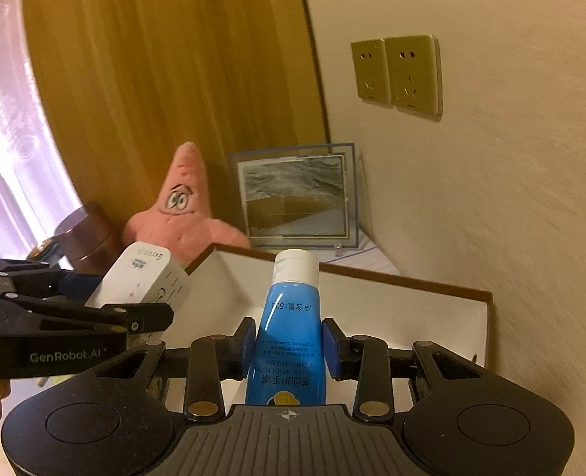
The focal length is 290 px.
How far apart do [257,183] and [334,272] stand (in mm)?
256

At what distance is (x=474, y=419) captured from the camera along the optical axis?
45mm

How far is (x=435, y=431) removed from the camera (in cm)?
4.5

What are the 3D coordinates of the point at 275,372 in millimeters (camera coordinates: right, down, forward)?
(-7, 56, 114)

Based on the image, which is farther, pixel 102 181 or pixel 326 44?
pixel 102 181

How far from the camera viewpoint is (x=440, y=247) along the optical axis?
0.322 meters

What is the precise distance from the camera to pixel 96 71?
35.2cm

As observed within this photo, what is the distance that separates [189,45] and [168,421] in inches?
20.34

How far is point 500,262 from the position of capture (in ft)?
0.737

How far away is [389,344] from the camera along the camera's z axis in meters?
0.327

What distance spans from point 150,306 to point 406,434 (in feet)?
0.510

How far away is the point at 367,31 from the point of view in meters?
0.294

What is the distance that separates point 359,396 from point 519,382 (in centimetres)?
28.4

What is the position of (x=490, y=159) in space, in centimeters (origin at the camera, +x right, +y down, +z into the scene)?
(17.0, -7.0, 20.3)

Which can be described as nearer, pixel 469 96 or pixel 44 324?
pixel 44 324

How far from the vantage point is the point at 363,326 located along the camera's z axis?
13.03 inches

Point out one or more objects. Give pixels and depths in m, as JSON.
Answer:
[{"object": "blue hand cream tube", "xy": [291, 336], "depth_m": 0.125}, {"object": "repeater", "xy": [145, 285], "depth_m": 0.169}]

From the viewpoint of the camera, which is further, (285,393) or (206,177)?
(206,177)
